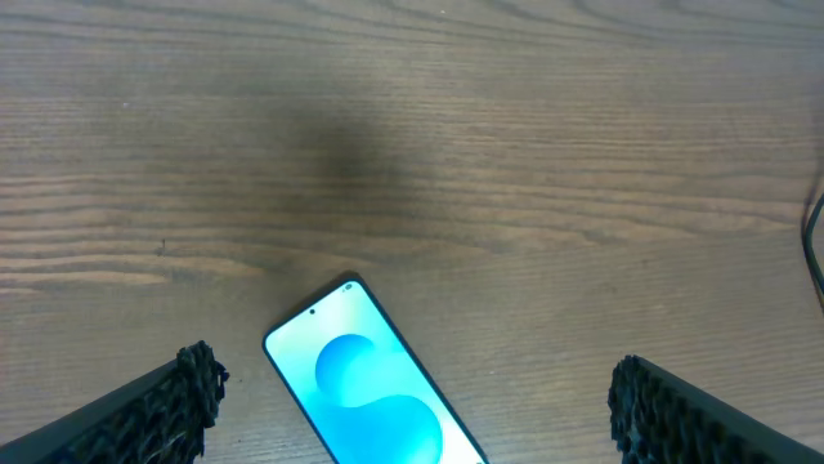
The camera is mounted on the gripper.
Q: How far to the left or right of where the gripper is pointing is the phone at (x=381, y=416)?
A. 20 mm right
B. 20 mm left
A: B
Q: How much should the hand move up or down, in its own frame, to line up with the phone at (x=381, y=416)?
A. 145 mm up
B. 145 mm down
A: B
Q: What's the depth to the phone at (x=381, y=416)?
A. 62 mm
B. 530 mm
C. 127 mm
D. 259 mm
A: D
